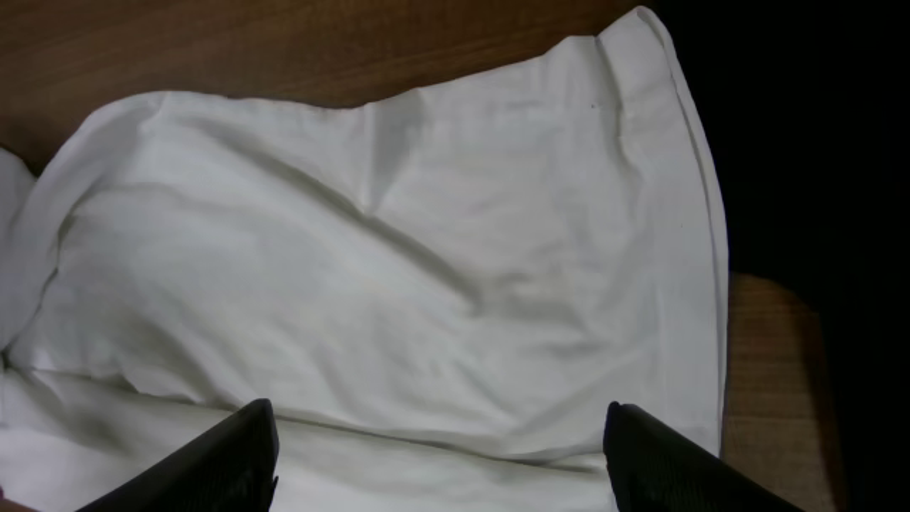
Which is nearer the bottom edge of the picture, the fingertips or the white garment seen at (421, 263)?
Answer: The fingertips are nearer the bottom of the picture than the white garment seen at (421, 263).
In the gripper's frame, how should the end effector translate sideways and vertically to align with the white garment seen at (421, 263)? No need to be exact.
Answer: The in-plane displacement from the gripper axis to the white garment seen at (421, 263) amounts to 17 millimeters left and 42 millimeters down.
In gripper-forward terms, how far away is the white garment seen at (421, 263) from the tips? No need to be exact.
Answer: 164 millimeters from the fingertips.
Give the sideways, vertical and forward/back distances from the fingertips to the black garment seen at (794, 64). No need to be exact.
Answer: 151 millimeters right, 64 millimeters up and 148 millimeters forward, gripper frame.
